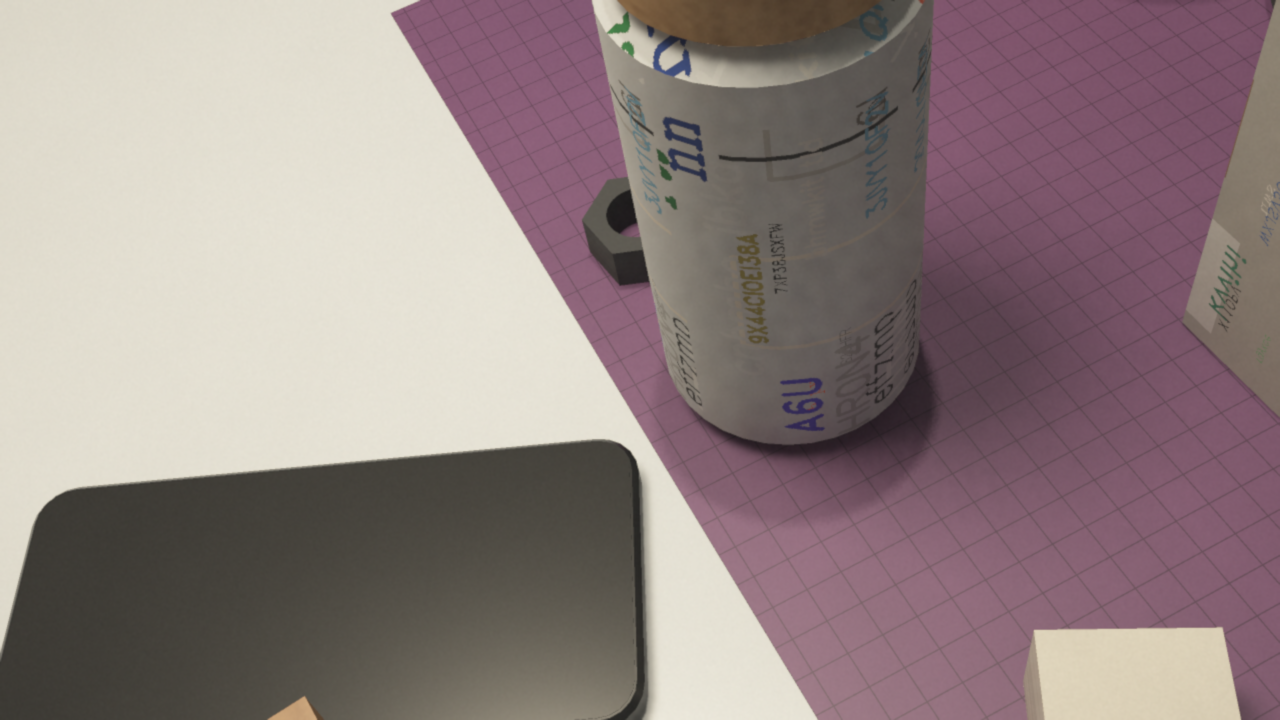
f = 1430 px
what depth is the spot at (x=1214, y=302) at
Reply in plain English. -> Approximately 33 cm.
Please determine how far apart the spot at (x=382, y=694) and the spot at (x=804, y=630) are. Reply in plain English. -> Close to 9 cm.
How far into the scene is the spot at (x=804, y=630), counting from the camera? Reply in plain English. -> It's about 31 cm away.
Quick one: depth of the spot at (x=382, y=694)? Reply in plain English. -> Maybe 31 cm.
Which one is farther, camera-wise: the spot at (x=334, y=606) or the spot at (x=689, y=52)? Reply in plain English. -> Farther: the spot at (x=334, y=606)
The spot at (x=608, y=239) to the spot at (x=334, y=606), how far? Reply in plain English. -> Straight line: 11 cm.
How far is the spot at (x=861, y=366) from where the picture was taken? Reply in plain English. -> About 31 cm.
